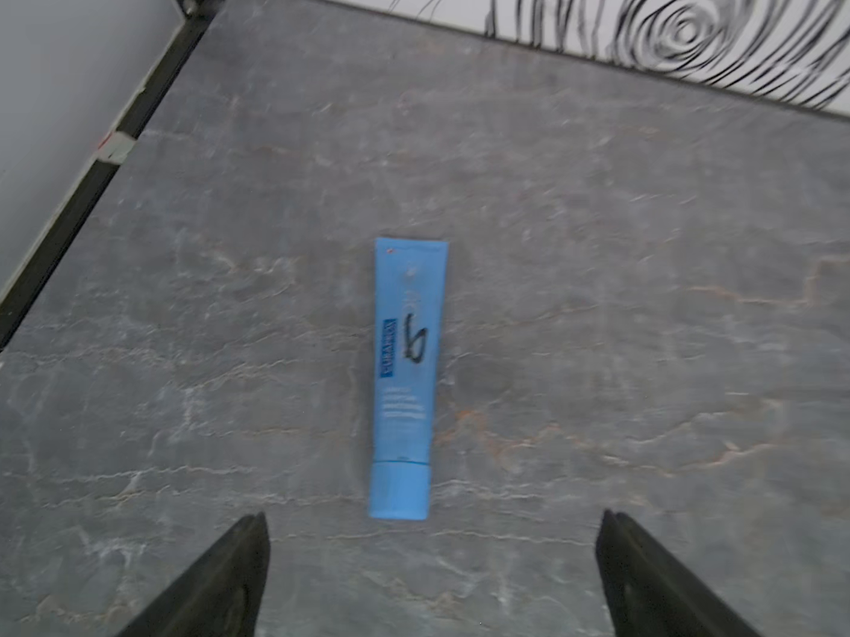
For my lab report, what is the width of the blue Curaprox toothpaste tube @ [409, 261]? 3.2 cm
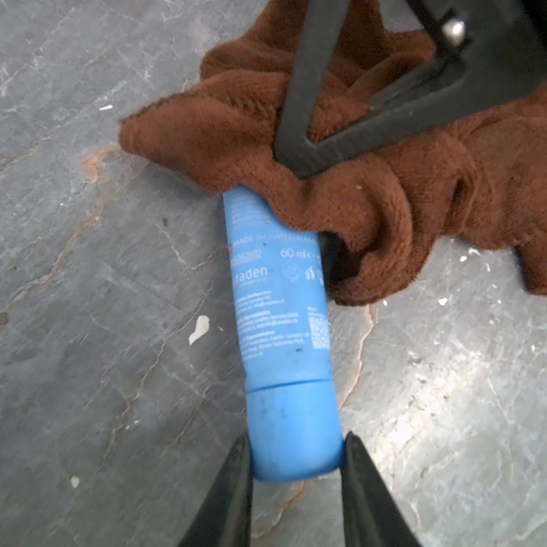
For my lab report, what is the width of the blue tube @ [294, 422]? 2.8 cm
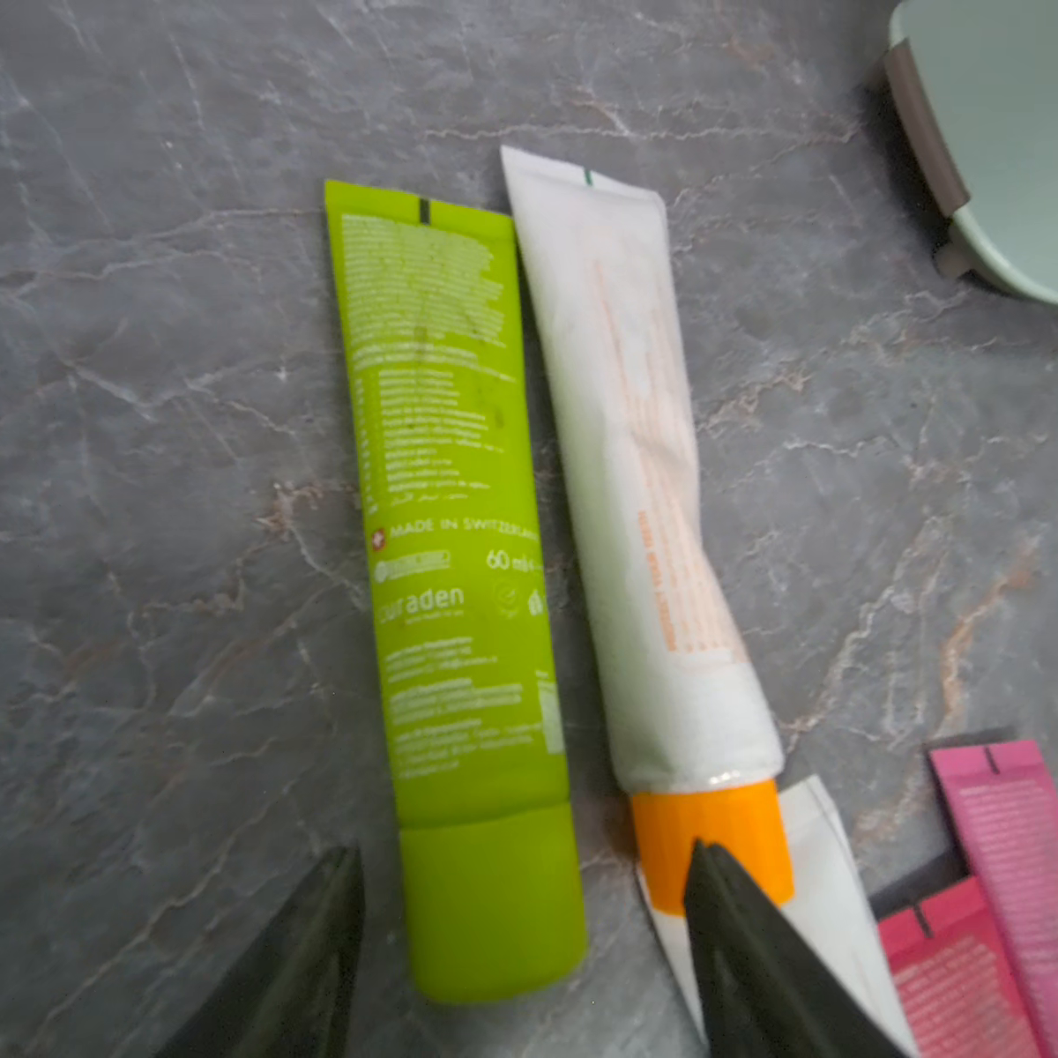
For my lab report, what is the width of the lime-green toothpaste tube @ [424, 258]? 3.2 cm
